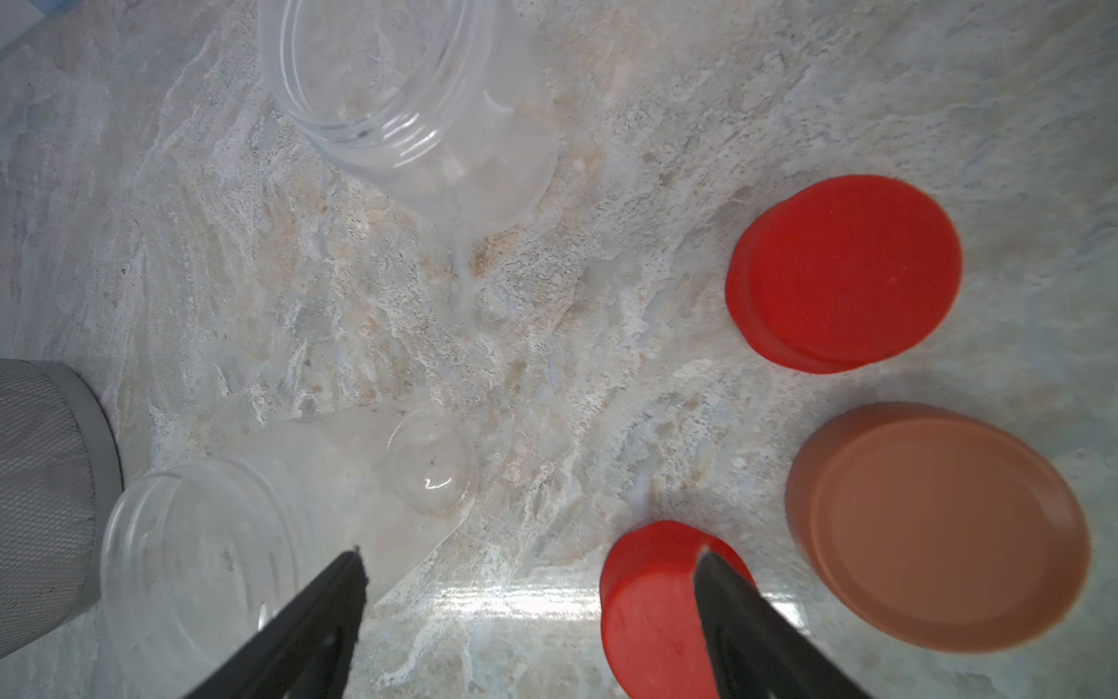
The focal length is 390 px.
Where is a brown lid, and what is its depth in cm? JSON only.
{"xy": [937, 522], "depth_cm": 14.2}
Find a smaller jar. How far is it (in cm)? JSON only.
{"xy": [448, 59], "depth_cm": 11.7}
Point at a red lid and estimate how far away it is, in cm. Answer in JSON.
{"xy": [844, 275], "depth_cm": 14.2}
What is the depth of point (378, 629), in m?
0.239
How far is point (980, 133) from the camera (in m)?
0.154
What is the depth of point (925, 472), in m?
0.143
